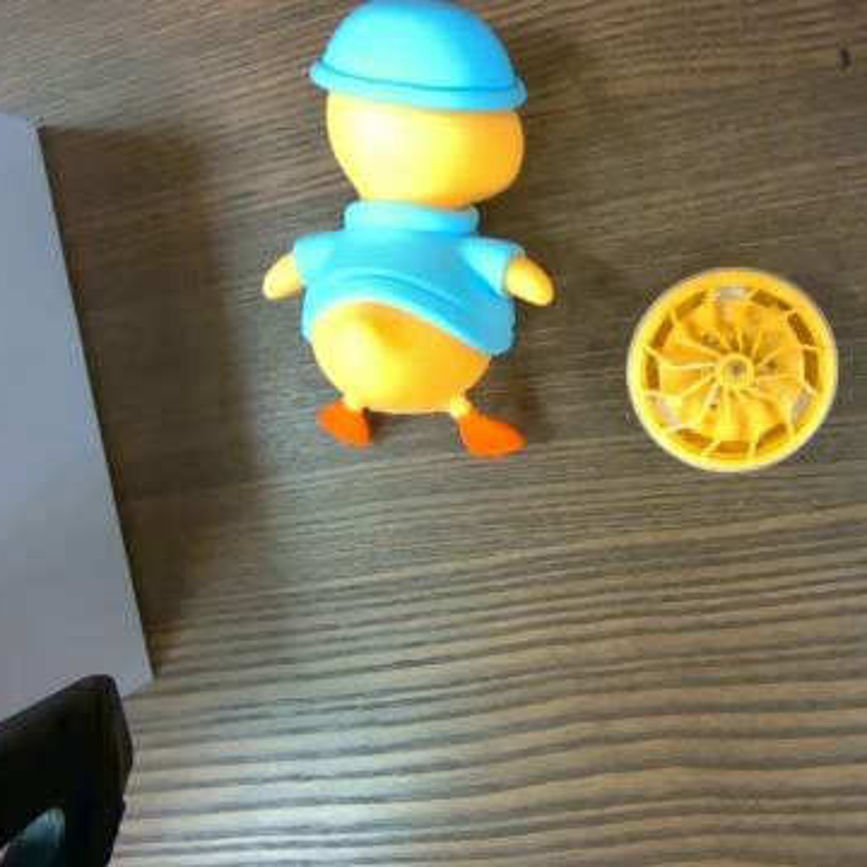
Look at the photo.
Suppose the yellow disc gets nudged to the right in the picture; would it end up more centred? no
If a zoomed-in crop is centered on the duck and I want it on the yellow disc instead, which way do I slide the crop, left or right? right
